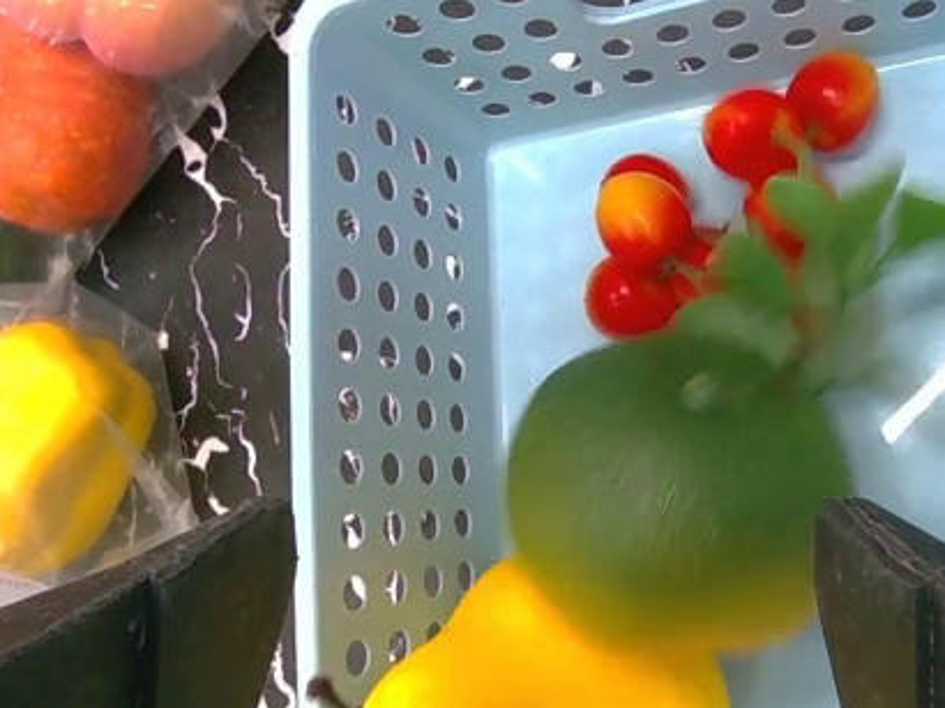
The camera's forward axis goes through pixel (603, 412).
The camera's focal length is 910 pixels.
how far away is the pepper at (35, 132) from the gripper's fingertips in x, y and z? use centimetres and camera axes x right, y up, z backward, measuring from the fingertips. (-18.2, 11.0, -15.1)
